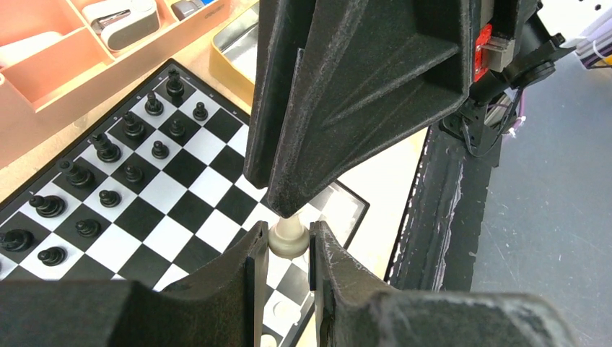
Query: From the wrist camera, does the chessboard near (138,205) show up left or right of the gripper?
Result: Left.
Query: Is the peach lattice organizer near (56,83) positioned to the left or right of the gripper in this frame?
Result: Left.
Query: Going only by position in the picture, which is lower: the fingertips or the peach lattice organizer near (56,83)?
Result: The fingertips.
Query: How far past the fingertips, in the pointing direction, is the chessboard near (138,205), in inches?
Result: 3.6 in.
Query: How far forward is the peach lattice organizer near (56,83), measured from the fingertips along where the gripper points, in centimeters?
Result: 18.1 cm.
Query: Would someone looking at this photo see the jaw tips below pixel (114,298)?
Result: No.
